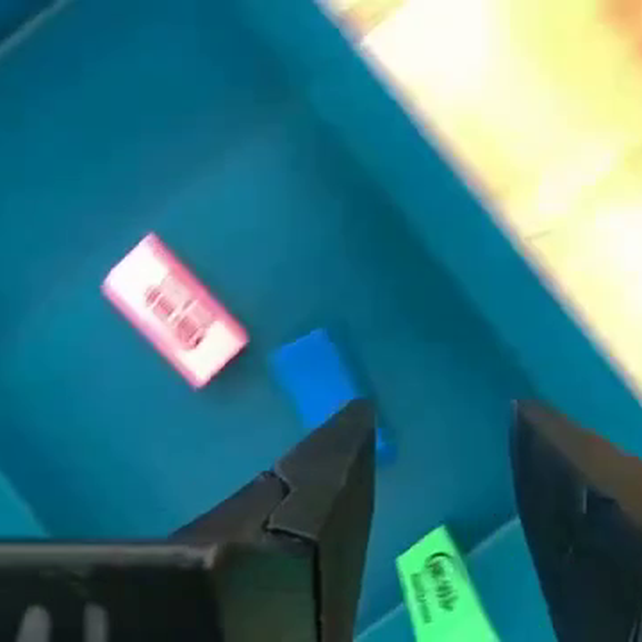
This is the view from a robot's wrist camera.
State the gripper-frame displacement from the fingertips to the blue bin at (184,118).
Answer:
Left by 8.4 cm, up by 5.5 cm, forward by 11.2 cm
does the green eraser at (441,598) fall within 4.3 cm of gripper tips
Write 1 for yes and 0 for no.
Answer:
0
How much does the wrist need to advance for the fingertips to be even with the blue eraser at (311,371)?
Answer:
7.6 cm
Project the fingertip-to-pink eraser at (152,288) vector onto the approach axis: how long is it?
Answer:
8.4 cm
Looking down from my wrist, is the pink eraser at (152,288) off to my left? Write 1 for yes and 0 for no.
Answer:
1
to reach the blue eraser at (311,371) do the jaws go right? Write 1 for yes and 0 for no.
Answer:
0
Teleop check: in the wrist view, should I jog up or down to line up with the pink eraser at (152,288), and how far?
Answer:
Up by 0.3 cm
